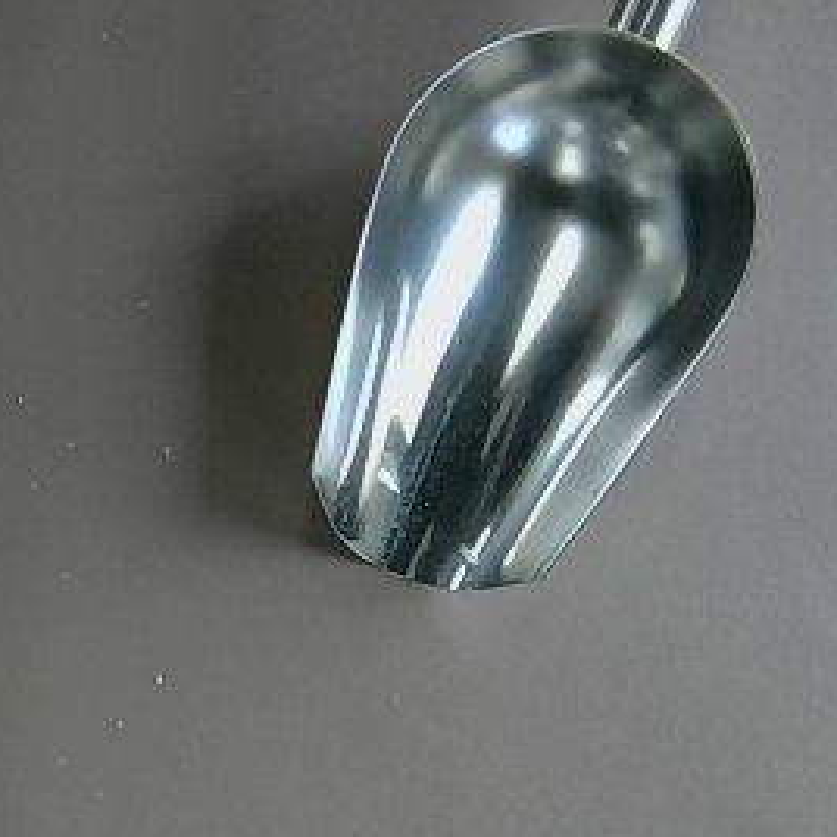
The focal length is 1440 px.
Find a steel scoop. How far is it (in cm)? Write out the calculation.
Pixel: (554, 254)
Endpoints: (397, 134), (747, 250)
Span in pixels = sqrt((747 - 397)^2 + (250 - 134)^2) = 369 px
Physical span: about 9.5 cm
Distance from the camera = focal length * physical span / span in pixels = 1440 * 9.5 / 369 = 37.1 cm
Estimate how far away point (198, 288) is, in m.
0.411
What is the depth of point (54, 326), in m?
0.410
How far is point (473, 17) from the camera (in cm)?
41.9
